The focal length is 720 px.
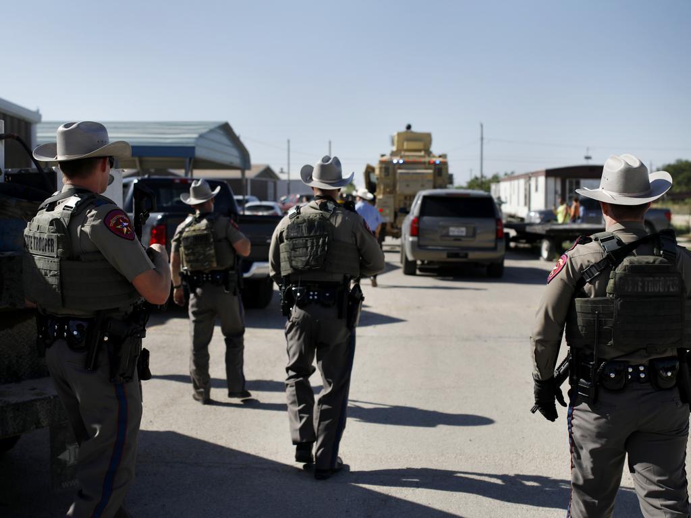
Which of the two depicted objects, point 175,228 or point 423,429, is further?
point 175,228

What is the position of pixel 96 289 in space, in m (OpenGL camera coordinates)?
(-1.04, -0.13, -3.01)

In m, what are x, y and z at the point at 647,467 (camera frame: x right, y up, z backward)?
(1.23, -0.85, -2.94)

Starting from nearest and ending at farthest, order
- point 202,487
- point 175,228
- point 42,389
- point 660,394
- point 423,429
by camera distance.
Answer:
point 660,394 → point 42,389 → point 202,487 → point 423,429 → point 175,228

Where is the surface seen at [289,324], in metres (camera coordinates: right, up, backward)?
(-0.37, -0.43, -4.78)

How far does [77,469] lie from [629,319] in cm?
242

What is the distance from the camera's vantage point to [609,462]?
3.02m

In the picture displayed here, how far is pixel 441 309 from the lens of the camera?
443 inches

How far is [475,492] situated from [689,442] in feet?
6.19

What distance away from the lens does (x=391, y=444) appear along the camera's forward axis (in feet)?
17.0

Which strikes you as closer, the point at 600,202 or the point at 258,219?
the point at 600,202

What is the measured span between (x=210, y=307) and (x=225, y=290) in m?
0.19

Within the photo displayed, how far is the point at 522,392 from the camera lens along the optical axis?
6527mm

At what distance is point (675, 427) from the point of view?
9.76ft

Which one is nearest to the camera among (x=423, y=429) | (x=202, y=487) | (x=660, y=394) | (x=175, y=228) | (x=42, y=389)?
(x=660, y=394)

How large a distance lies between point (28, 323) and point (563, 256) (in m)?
2.79

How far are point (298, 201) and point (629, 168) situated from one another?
39553mm

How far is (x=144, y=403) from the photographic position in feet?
20.1

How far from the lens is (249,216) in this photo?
33.1 ft

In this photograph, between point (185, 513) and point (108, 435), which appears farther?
point (185, 513)

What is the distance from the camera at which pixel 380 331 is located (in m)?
9.43

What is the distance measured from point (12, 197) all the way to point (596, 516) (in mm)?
3326

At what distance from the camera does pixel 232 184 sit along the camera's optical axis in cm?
6688
